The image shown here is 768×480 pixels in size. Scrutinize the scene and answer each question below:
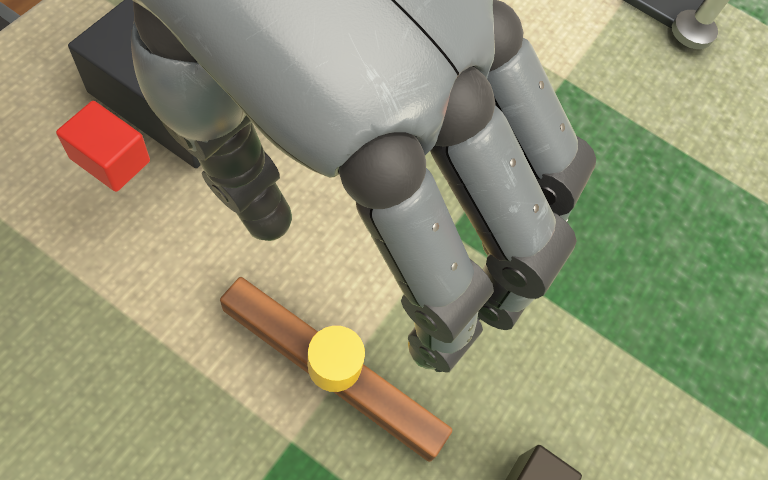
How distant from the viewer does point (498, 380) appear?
0.393 metres

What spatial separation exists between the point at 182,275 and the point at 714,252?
32.8 centimetres

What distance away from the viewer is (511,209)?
0.168m

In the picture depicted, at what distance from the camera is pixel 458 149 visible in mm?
159

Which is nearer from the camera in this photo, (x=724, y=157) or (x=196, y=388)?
(x=196, y=388)

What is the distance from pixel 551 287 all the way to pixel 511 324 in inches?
8.80

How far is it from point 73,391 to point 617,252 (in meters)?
0.322

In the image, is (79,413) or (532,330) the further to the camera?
(532,330)

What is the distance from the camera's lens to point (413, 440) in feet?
1.158

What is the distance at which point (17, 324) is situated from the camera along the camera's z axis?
0.374 metres

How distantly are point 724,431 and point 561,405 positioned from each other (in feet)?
0.311

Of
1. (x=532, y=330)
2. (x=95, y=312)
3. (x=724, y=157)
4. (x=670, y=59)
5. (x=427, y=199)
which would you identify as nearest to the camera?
(x=427, y=199)

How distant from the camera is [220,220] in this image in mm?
414

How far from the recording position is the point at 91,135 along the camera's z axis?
0.347m

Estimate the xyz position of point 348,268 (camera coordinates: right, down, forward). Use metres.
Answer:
(-0.021, 0.017, 0.411)

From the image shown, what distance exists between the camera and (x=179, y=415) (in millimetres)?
364

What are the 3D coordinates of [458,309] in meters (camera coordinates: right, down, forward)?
(0.018, 0.017, 0.174)

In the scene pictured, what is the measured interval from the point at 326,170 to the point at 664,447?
31.8 centimetres

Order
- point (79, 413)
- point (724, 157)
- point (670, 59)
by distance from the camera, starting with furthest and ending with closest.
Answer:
point (670, 59)
point (724, 157)
point (79, 413)

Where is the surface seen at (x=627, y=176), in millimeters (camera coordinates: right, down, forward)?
(160, -42, 464)

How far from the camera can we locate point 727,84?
1.671 feet

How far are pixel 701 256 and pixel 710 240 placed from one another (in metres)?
0.014

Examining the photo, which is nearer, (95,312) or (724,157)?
(95,312)
